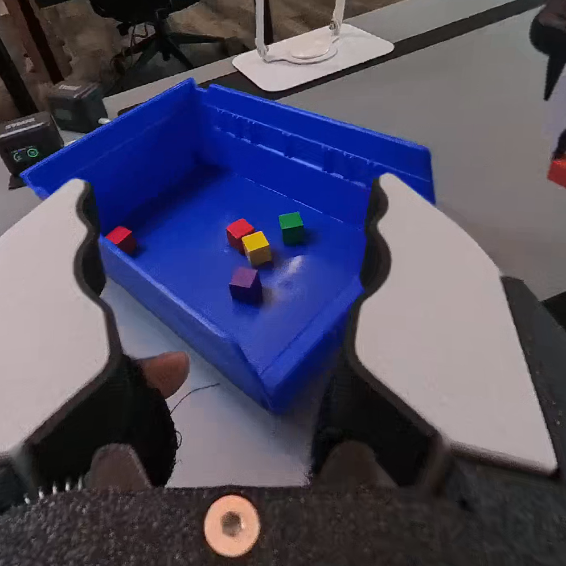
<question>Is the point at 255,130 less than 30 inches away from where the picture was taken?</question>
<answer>yes</answer>
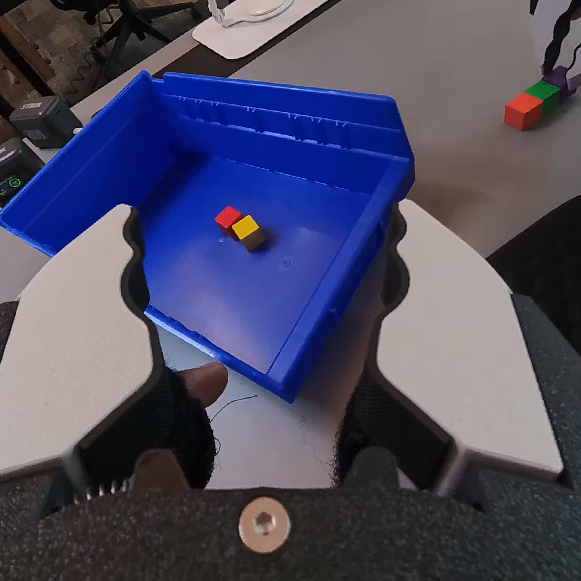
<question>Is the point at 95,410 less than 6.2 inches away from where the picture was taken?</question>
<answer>yes</answer>
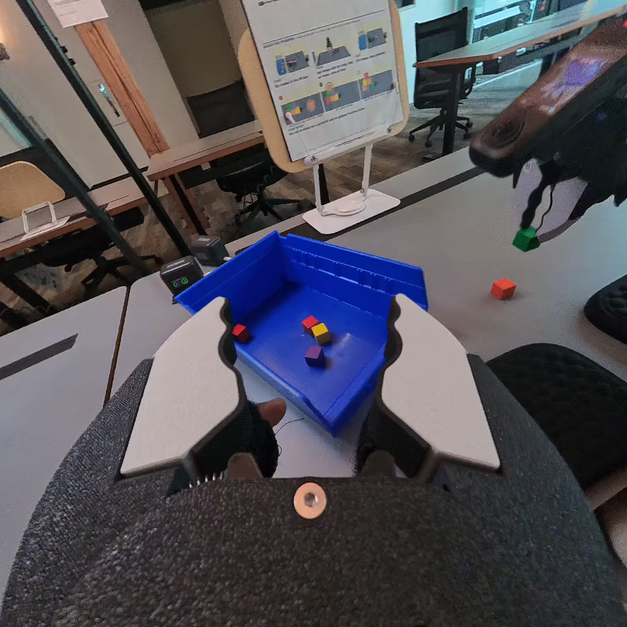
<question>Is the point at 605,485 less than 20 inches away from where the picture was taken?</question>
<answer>yes</answer>
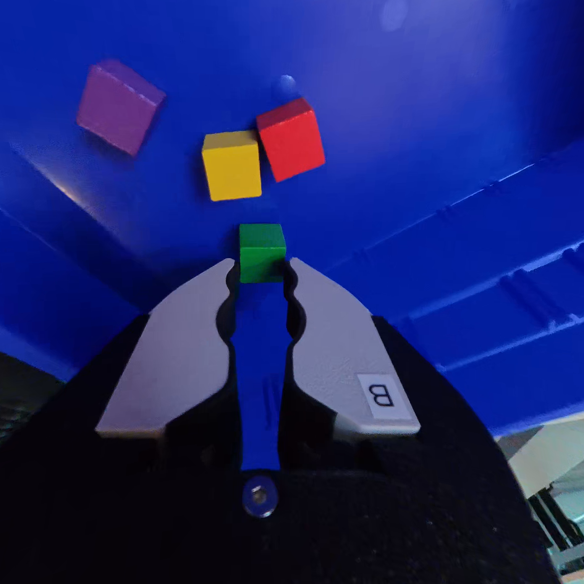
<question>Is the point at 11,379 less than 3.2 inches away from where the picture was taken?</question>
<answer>no</answer>
